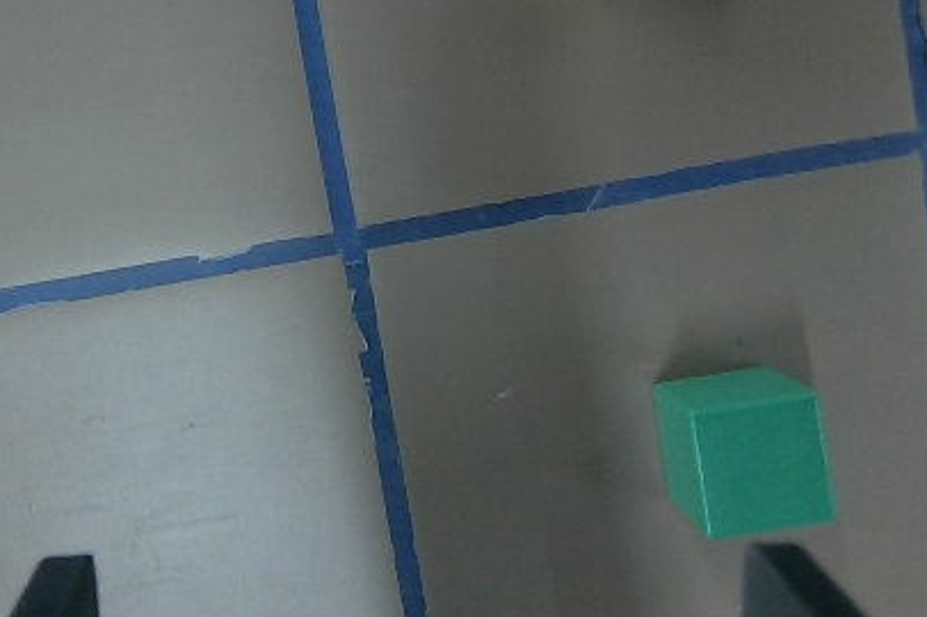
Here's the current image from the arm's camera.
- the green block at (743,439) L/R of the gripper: right
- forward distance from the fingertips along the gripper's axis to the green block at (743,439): 0.220 m
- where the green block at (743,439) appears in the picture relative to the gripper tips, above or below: above
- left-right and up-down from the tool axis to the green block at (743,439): right: 0.135 m, then down: 0.057 m
